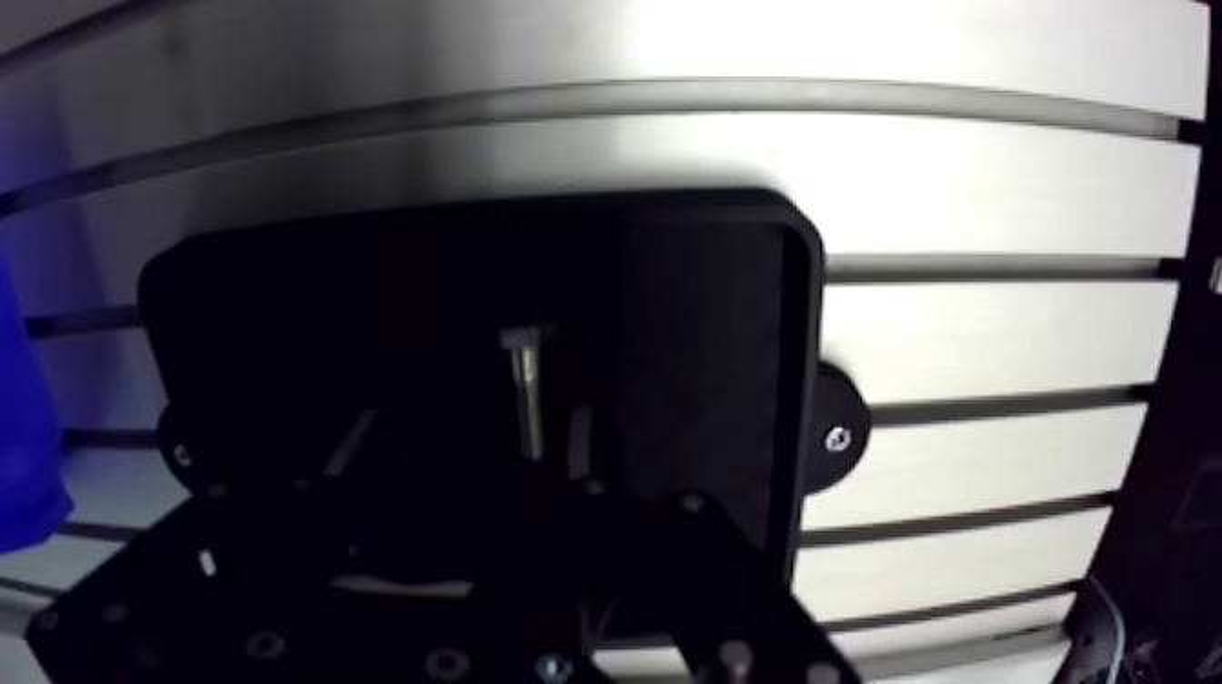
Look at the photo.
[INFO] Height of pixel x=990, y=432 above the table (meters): 0.000
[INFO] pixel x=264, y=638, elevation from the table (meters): 0.131
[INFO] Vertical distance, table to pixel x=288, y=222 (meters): 0.000
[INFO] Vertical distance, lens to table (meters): 0.185
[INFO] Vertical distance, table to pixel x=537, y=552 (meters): 0.104
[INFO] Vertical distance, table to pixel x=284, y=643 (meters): 0.131
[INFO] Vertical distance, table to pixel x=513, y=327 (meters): 0.016
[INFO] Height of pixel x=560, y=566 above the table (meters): 0.107
